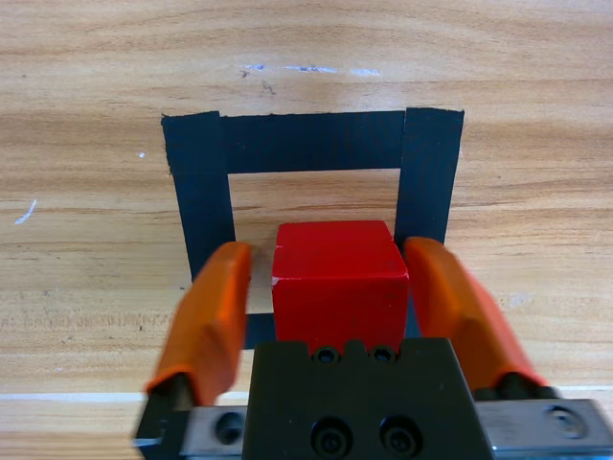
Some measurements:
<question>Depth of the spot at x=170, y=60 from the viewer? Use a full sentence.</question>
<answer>The estimated depth of the spot at x=170, y=60 from the camera is 12.0 cm.</answer>
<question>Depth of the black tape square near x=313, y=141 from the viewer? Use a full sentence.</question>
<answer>The estimated depth of the black tape square near x=313, y=141 from the camera is 13.1 cm.</answer>
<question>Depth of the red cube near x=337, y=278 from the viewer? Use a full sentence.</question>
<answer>The estimated depth of the red cube near x=337, y=278 from the camera is 11.1 cm.</answer>
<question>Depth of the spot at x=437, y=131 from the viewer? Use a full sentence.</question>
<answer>The estimated depth of the spot at x=437, y=131 from the camera is 12.9 cm.</answer>
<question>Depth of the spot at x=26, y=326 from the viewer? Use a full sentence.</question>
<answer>The estimated depth of the spot at x=26, y=326 from the camera is 16.6 cm.</answer>
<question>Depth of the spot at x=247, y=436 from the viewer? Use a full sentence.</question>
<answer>The estimated depth of the spot at x=247, y=436 from the camera is 6.0 cm.</answer>
